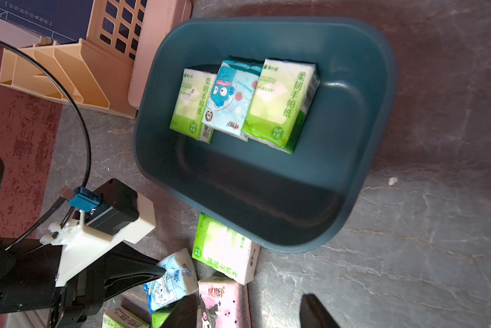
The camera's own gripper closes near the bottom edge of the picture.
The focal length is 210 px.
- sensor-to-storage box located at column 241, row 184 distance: 9.8 in.
